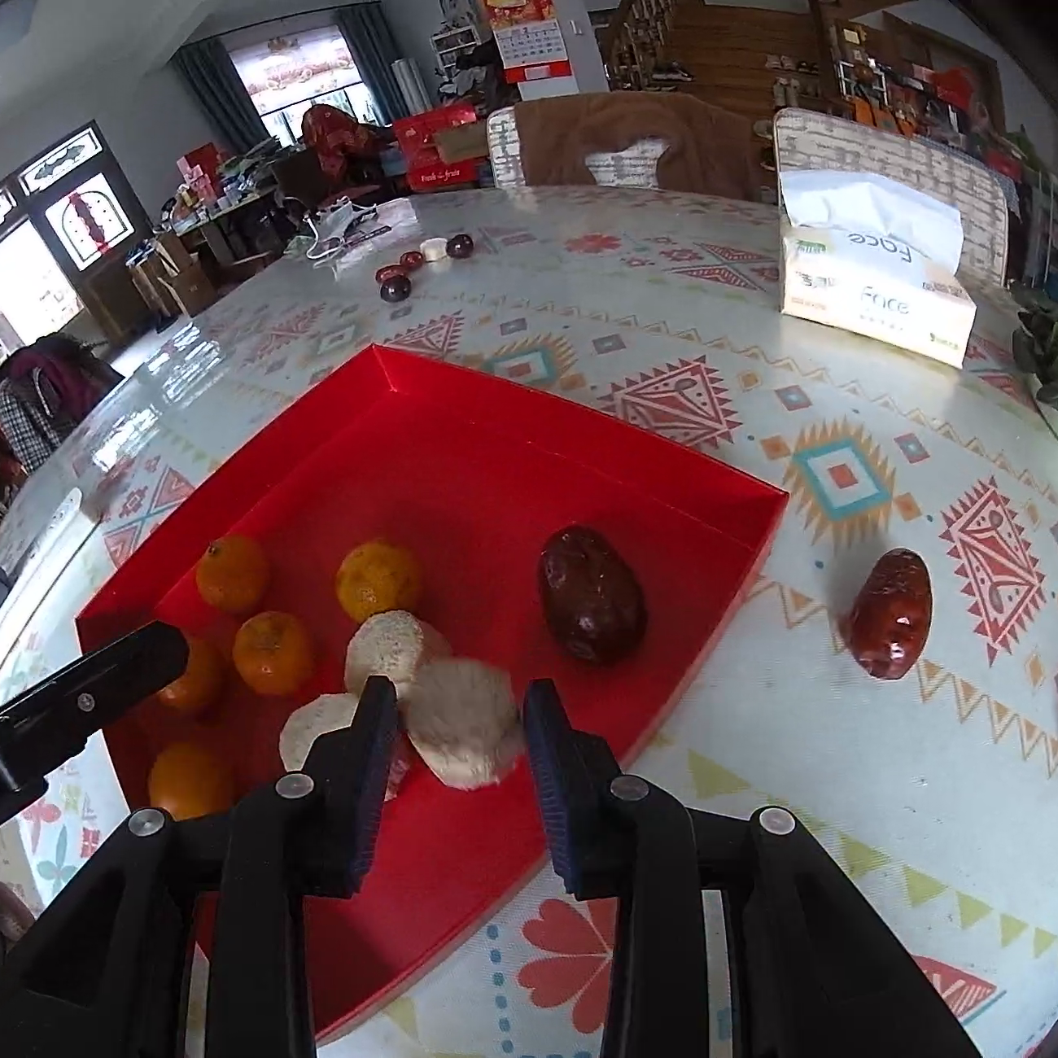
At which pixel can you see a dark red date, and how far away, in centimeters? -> (x=590, y=595), 15 cm
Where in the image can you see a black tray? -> This photo doesn't show any black tray.
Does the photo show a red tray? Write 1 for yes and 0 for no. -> 1
